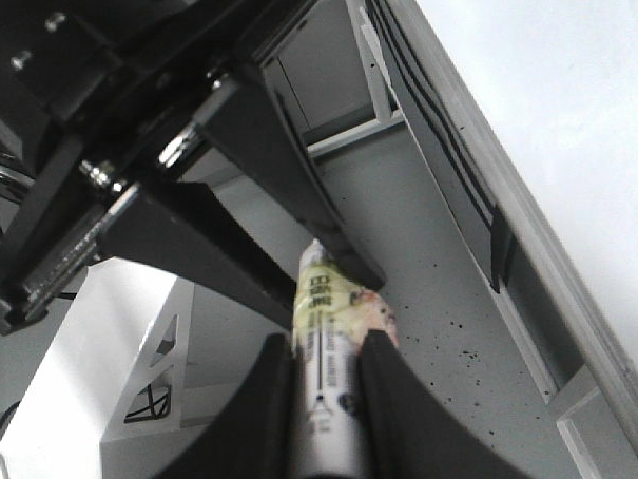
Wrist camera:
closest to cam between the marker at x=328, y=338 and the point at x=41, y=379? the marker at x=328, y=338
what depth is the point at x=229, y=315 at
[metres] approx. 1.296m
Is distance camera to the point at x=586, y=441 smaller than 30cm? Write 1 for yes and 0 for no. 0
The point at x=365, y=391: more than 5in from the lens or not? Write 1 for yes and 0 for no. 0
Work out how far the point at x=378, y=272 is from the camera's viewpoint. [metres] approx. 0.147m
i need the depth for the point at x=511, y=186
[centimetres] approx. 29.8cm
